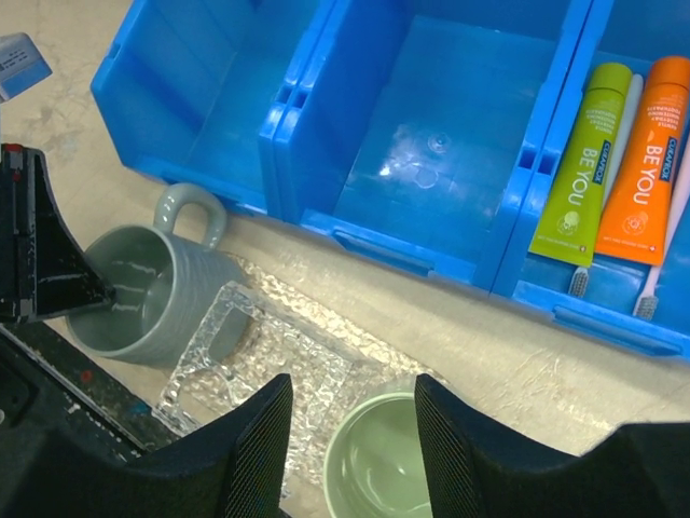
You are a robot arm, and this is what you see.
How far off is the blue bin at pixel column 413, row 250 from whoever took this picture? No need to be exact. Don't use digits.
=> twelve inches
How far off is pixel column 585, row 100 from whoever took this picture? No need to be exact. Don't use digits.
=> thirteen inches
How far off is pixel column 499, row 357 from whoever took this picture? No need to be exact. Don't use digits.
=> thirteen inches
